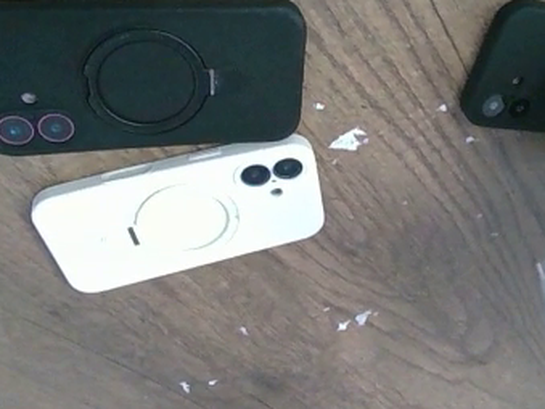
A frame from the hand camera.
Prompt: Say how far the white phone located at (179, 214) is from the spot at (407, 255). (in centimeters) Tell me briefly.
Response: Close to 16.5 cm.

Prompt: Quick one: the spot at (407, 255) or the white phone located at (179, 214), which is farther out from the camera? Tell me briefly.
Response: The spot at (407, 255), I'd say.

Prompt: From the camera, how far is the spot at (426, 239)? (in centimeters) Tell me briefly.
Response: Depth: 42.1 cm.

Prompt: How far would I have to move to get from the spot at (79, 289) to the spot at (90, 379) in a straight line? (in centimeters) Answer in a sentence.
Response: That's roughly 10.6 cm.

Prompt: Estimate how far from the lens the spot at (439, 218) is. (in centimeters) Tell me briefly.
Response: Looks like 41.0 cm.

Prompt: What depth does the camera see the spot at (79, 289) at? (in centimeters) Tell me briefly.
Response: 37.8 cm from the camera.

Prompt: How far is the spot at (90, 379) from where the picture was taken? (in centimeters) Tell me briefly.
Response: Around 45.6 cm.

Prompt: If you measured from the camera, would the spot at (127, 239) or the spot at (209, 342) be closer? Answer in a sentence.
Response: The spot at (127, 239) is nearer.

